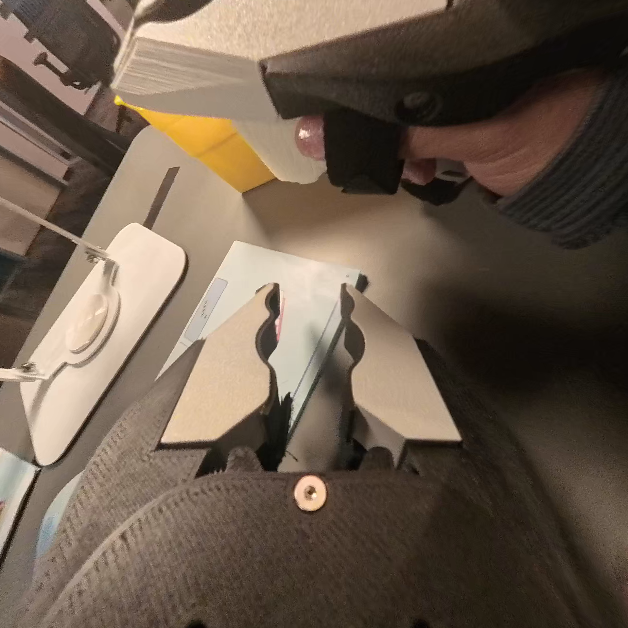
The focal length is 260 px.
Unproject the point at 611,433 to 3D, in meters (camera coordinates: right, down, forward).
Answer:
(0.108, 0.043, 0.095)

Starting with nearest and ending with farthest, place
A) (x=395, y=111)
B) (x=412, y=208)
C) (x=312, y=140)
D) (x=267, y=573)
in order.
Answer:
(x=267, y=573)
(x=395, y=111)
(x=312, y=140)
(x=412, y=208)

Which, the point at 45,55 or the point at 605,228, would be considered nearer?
the point at 605,228

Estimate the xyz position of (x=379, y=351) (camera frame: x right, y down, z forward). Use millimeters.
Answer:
(22, 13, 89)

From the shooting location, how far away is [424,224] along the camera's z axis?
0.511 ft

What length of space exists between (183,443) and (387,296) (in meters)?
0.12

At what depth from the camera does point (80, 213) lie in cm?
242.9

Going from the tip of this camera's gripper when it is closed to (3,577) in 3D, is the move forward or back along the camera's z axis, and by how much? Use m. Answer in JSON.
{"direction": "forward", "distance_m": 0.053}

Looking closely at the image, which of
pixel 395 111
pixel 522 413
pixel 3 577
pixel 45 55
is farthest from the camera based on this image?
pixel 45 55

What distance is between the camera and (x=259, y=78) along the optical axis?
0.215ft

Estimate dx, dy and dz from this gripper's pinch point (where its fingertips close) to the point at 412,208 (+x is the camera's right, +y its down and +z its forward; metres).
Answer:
(0.061, -0.050, 0.010)

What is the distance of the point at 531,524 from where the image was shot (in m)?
0.05

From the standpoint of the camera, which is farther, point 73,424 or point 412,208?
point 73,424

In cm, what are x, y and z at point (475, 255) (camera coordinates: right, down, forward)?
(8.4, -3.0, 13.7)

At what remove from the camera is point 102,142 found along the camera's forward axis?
2135 millimetres

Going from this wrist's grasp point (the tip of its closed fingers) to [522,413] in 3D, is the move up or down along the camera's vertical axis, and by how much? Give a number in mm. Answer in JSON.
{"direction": "down", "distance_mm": 56}

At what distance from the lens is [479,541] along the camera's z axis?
0.04 meters

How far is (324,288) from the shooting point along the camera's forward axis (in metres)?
0.17

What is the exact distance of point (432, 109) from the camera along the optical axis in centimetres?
6.1

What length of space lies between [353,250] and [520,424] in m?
0.12

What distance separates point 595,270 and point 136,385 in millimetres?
298

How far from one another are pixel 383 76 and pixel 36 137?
4745 mm

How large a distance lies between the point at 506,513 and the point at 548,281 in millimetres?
111

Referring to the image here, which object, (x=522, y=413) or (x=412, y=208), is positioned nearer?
(x=522, y=413)

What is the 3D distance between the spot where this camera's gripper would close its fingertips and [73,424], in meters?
0.25

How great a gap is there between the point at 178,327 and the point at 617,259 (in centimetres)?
26.6

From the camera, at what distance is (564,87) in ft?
0.23
